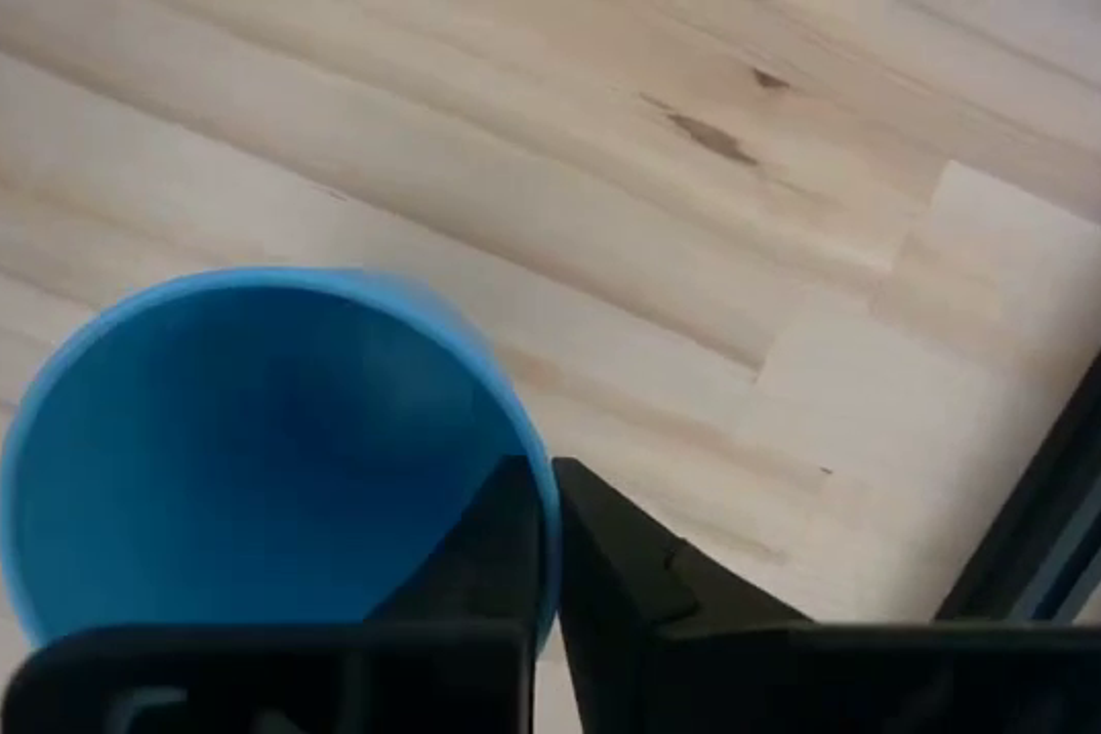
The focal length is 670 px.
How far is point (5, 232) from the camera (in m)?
0.188
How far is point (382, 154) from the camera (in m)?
0.187
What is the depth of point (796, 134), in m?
0.189
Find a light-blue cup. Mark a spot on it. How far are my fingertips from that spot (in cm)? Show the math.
Where the fingertips would meet: at (556, 483), depth ≈ 10.9 cm
Light-blue cup: at (269, 425), depth ≈ 15.3 cm
Forward = object depth − fingertip depth = 15.3 − 10.9 = 4.4 cm
Right of the fingertips ≈ -6.1 cm
Down from the fingertips ≈ -0.6 cm
Distance = √(forward² + right² + down²) = √(4.4² + (-6.1)² + (-0.6)²) = 7.5 cm
